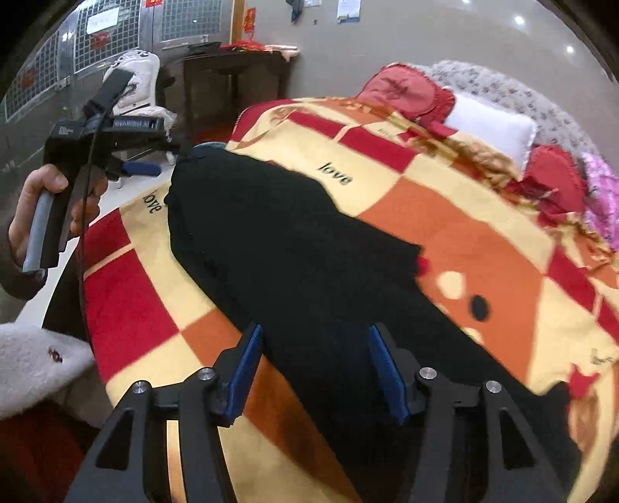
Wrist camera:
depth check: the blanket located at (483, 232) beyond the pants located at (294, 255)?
yes
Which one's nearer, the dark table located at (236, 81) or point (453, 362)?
point (453, 362)
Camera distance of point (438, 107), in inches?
24.5
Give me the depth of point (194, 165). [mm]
224
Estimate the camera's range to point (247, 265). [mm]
168
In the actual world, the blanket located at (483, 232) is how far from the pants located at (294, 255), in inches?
9.3
